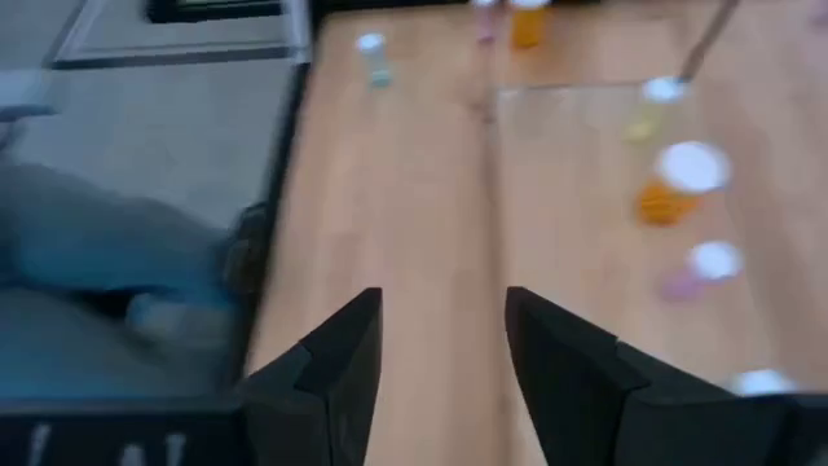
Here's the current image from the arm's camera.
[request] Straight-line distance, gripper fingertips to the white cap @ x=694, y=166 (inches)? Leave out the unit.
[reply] 11.9
